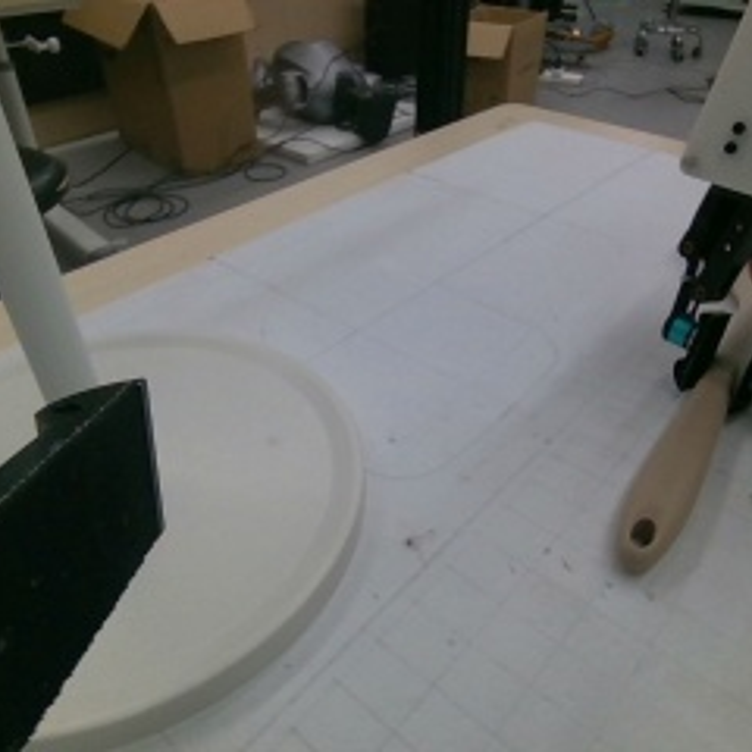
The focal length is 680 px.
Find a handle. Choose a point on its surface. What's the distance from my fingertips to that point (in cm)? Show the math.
Where the fingertips would meet: pixel (453, 421), depth ≈ 11.4 cm
Handle: pixel (659, 493), depth ≈ 26.4 cm
Forward = object depth - fingertip depth = 26.4 - 11.4 = 15.0 cm
Right of the fingertips ≈ 9.3 cm
Down from the fingertips ≈ 3.8 cm
Straight-line distance = √(forward² + right² + down²) = √(15.0² + 9.3² + 3.8²) = 18.1 cm
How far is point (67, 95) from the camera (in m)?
2.337
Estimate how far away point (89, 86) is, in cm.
237.2
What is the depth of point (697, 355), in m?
0.327
